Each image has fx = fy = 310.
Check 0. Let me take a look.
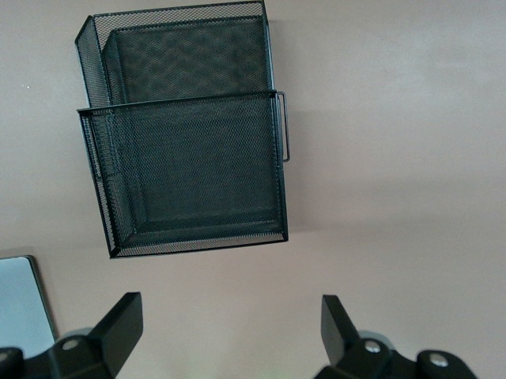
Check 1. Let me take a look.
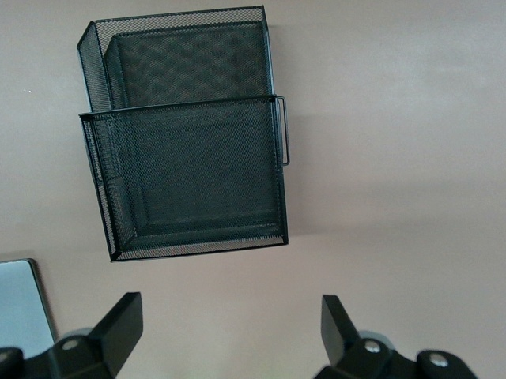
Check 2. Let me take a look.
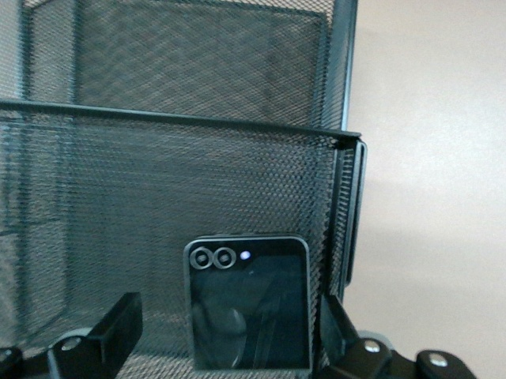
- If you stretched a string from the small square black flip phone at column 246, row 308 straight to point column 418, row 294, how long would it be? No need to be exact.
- ~9 in.
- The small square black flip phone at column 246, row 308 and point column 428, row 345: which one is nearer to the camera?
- The small square black flip phone at column 246, row 308.
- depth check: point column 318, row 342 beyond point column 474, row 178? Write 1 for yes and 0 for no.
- 0
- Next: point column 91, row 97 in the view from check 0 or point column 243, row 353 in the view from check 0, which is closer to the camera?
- Point column 91, row 97 in the view from check 0.
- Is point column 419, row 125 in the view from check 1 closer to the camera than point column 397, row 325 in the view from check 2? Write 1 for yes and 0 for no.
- 0
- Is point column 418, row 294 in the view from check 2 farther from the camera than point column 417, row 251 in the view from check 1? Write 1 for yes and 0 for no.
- 0
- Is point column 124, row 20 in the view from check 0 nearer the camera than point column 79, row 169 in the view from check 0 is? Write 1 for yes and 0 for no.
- 1
